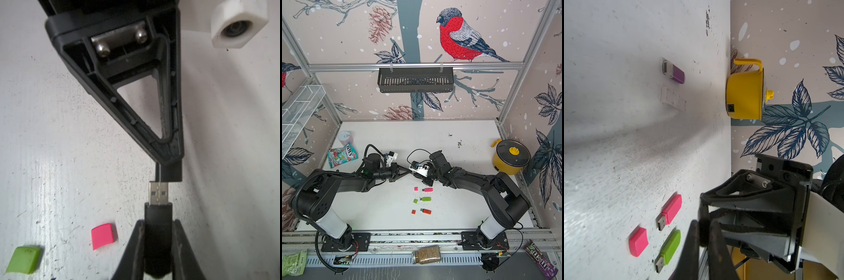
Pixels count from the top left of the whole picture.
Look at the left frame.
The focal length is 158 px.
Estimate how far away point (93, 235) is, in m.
0.15
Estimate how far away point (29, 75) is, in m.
0.22
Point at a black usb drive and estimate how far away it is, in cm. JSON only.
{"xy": [158, 216], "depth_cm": 9.2}
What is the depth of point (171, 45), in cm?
8.6
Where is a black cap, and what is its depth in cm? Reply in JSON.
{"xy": [170, 173], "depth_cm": 9.5}
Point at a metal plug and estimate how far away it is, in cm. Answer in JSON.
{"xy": [158, 192], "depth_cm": 9.3}
